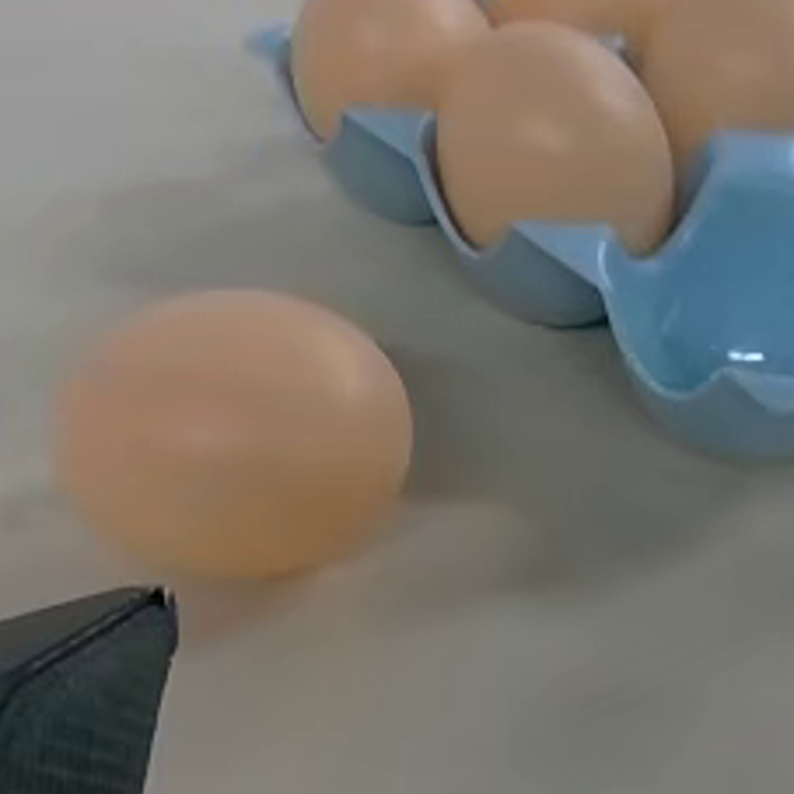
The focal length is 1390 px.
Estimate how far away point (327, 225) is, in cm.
28.1
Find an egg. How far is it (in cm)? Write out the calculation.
Location: (236, 428)
Edge pixels: (57, 433), (410, 433)
Span in the image = 410 - 57 = 353 px
Physical span ≈ 4.7 cm
Distance = focal length × physical span / span in the image = 1390 × 4.7 / 353 = 18.5 cm
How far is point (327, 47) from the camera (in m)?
0.252
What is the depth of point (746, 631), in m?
0.200
